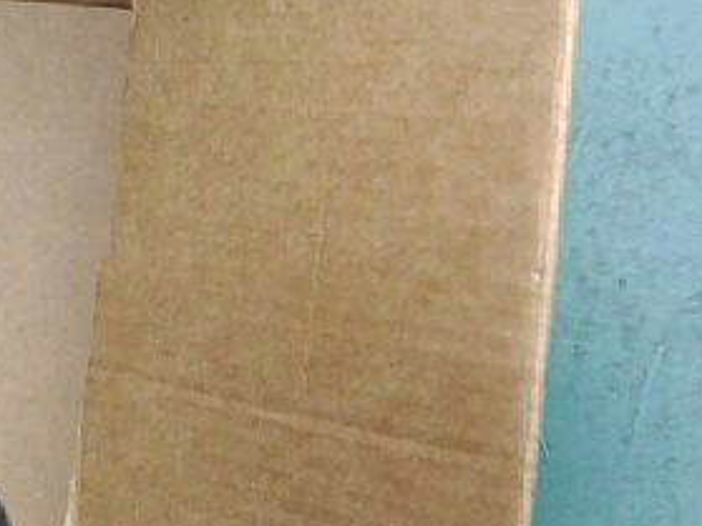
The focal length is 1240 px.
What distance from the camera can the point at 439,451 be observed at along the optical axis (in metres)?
0.20

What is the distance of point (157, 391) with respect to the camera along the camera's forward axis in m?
0.24

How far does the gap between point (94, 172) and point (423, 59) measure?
135 mm

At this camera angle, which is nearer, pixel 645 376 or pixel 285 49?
pixel 285 49

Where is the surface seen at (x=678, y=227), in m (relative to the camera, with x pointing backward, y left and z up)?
(-0.297, -0.080, 0.009)

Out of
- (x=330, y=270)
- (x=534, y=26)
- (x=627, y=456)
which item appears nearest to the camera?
(x=534, y=26)

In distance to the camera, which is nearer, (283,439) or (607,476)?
(283,439)

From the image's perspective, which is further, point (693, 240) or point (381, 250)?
point (693, 240)

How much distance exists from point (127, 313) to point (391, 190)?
0.07 meters

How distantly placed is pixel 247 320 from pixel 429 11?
0.07 metres

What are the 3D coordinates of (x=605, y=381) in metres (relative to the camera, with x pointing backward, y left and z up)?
(-0.298, -0.062, -0.029)

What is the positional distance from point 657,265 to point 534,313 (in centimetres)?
12.3

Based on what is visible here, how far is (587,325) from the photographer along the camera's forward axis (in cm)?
29.9

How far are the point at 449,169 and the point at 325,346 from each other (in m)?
0.04

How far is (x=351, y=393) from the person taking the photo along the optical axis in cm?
20.8

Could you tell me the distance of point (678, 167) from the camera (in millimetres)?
298

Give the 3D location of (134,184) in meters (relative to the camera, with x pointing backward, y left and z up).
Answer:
(-0.248, 0.042, 0.015)

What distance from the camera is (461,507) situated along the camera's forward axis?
0.631 ft

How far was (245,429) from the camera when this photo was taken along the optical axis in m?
0.22

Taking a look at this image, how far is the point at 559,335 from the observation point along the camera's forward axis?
0.30 m

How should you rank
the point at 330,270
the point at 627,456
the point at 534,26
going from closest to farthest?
the point at 534,26, the point at 330,270, the point at 627,456

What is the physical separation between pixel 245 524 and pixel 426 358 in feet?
0.17

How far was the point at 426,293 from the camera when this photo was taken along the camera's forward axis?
7.79 inches
